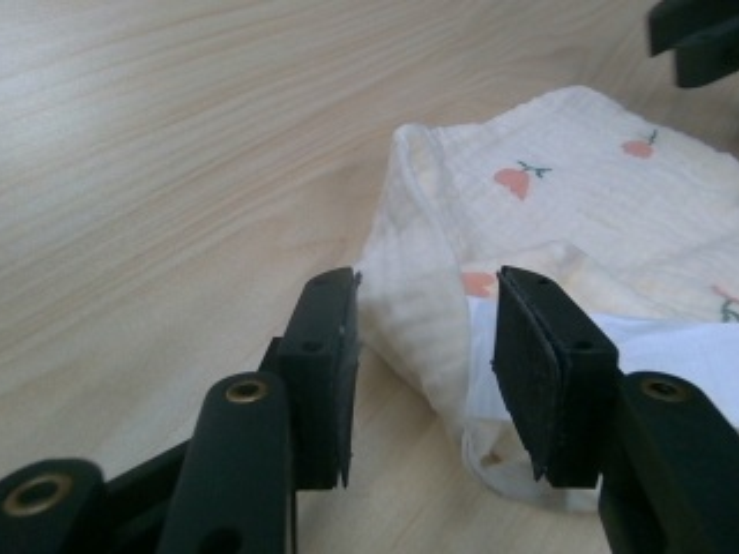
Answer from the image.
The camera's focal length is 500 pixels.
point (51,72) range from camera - 19.2 cm
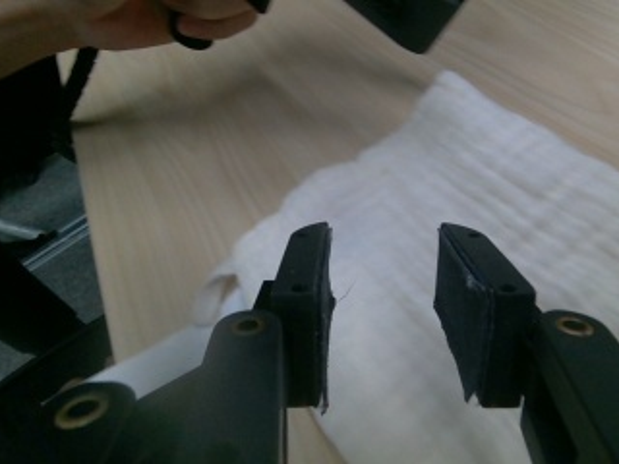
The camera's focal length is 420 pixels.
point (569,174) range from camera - 16.2 cm
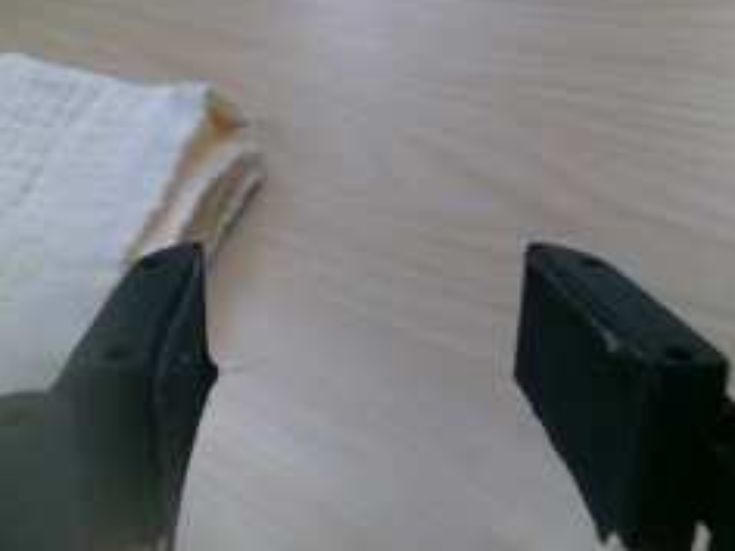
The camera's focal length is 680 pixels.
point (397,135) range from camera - 23.6 cm
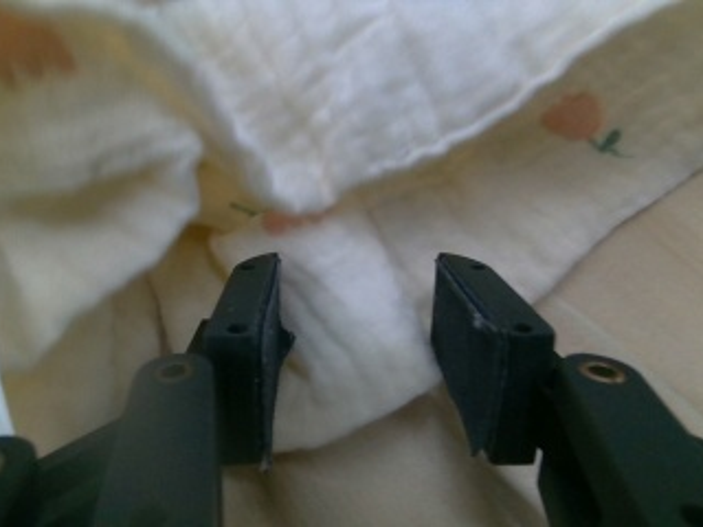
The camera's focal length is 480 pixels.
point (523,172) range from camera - 11.0 cm
